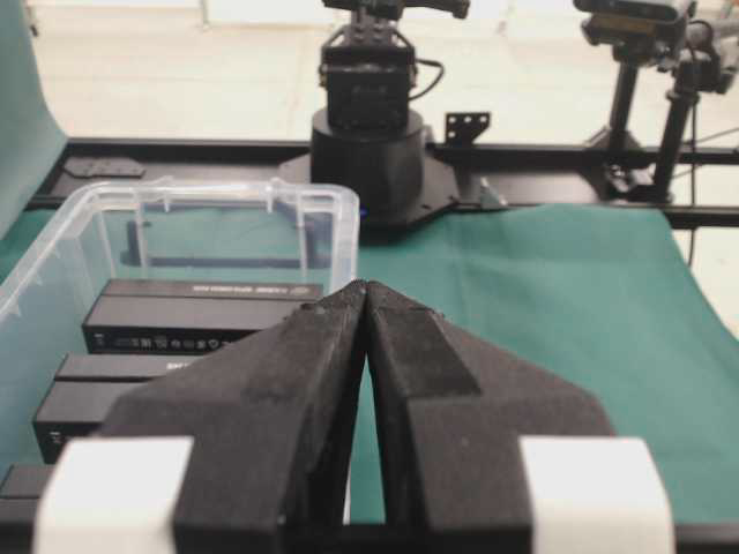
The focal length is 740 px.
farther target (the surface at (718,503), the surface at (405,368)): the surface at (718,503)
greater camera distance (the surface at (364,88), the surface at (238,357)): the surface at (364,88)
foreground pick, the surface at (143,188) vs the surface at (486,286): the surface at (143,188)
depth of the surface at (149,338): 462mm
